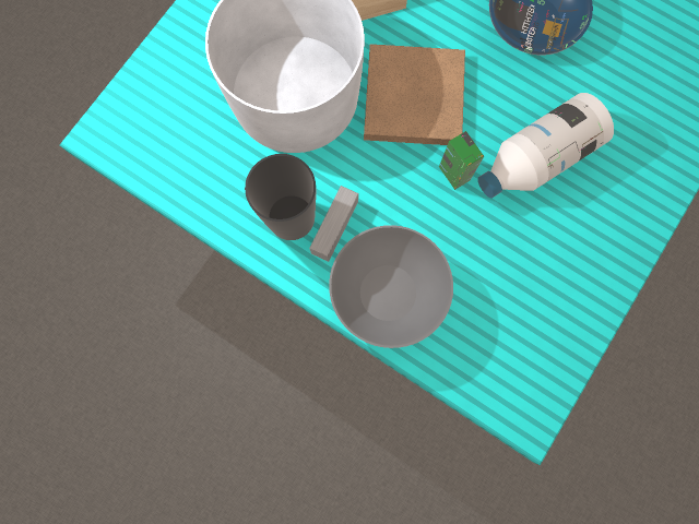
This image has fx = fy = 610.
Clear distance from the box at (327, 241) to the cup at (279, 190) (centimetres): 1
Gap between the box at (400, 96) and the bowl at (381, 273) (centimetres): 13
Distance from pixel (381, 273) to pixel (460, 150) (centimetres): 17
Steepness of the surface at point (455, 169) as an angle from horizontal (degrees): 90
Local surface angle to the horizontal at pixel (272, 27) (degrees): 87
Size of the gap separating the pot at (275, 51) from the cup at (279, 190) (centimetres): 4
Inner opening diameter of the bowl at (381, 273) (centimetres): 13
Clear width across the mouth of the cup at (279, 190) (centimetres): 7
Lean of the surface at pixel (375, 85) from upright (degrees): 90
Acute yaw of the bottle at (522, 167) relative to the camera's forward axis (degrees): 57
